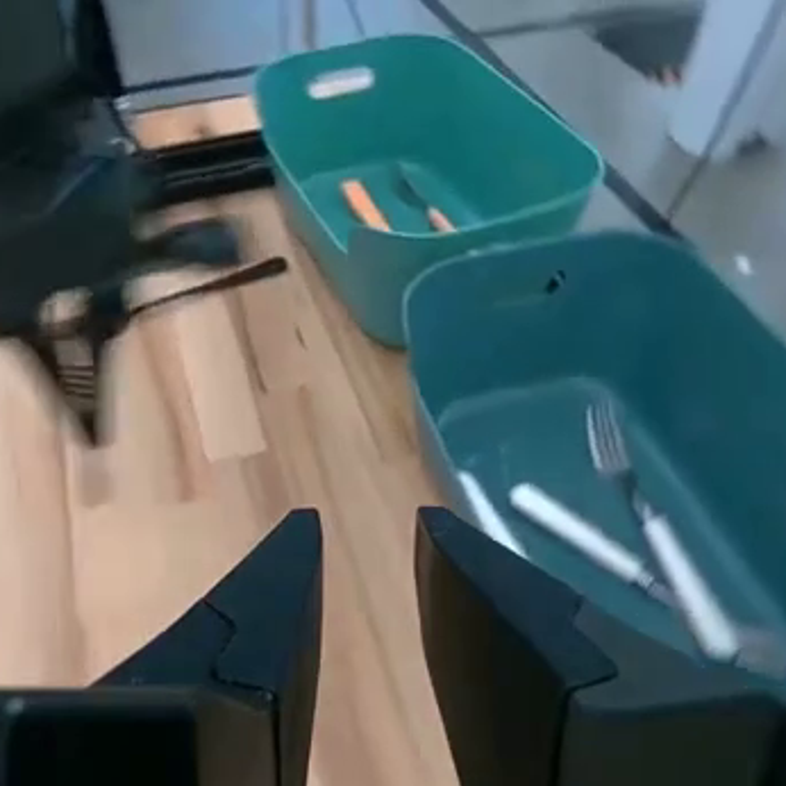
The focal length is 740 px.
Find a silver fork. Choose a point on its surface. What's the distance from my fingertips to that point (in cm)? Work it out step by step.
Where the fingertips would meet: at (376, 534), depth: about 10.9 cm
Silver fork: at (698, 600), depth: about 40.9 cm
Ahead = object depth - fingertip depth = 40.9 - 10.9 = 30.0 cm
Right of the fingertips: about 21.0 cm
Down from the fingertips: about 8.9 cm
Straight-line distance = sqrt(ahead^2 + right^2 + down^2) = sqrt(30.0^2 + 21.0^2 + 8.9^2) = 37.7 cm
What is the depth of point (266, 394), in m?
0.534
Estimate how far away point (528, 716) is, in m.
0.069
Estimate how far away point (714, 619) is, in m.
0.402
